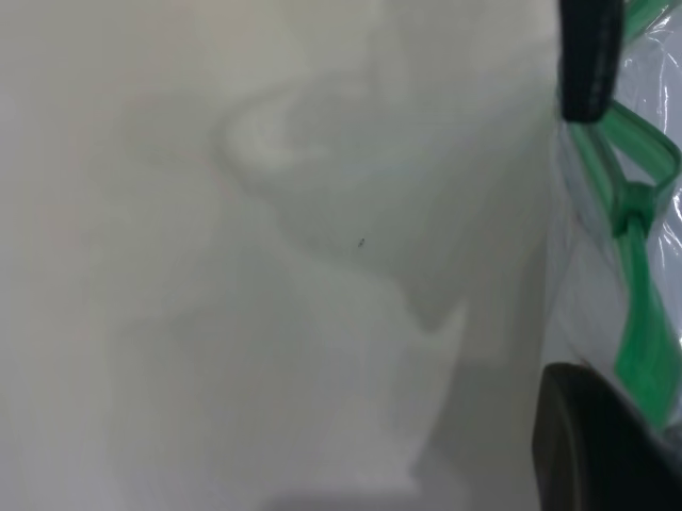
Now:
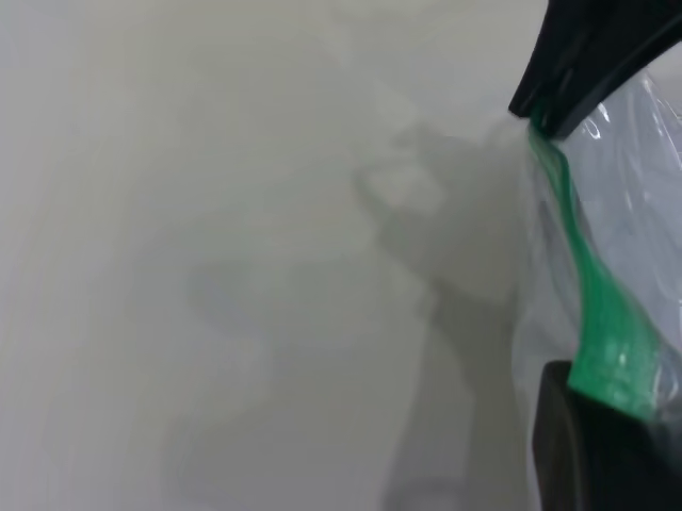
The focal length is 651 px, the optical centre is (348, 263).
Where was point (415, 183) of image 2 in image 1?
[213, 88]
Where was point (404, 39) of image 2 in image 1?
out of view
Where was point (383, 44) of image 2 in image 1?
out of view
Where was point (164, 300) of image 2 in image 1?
out of view
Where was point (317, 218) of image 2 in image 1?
[100, 173]
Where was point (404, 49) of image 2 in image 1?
out of view
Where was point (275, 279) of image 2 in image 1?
[65, 272]
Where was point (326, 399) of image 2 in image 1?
[160, 410]
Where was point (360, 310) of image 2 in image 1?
[179, 281]
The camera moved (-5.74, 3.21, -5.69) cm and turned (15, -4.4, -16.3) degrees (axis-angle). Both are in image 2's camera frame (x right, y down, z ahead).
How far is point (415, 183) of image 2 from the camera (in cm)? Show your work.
Same point in image 1: (213, 88)
Lens distortion: small
Without the rotation = (213, 88) rotated by (-15, 4.4, 16.3) degrees = (296, 239)
Shift in x = 296 - 415 = -119 px
Pixels from centre = 296 - 348 = -52 px
Depth = (focal length · move right - pixels from centre · move ahead) / shift = (651 · (-5.74) - (-52) · (-5.69)) / (-119) = (-3736.74 - 295.88) / (-119) = -4032.62 / (-119) = 33.9 cm
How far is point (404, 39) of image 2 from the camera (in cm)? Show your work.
Same point in image 1: out of view, so can't triangulate
Depth ≈ 41.9 cm
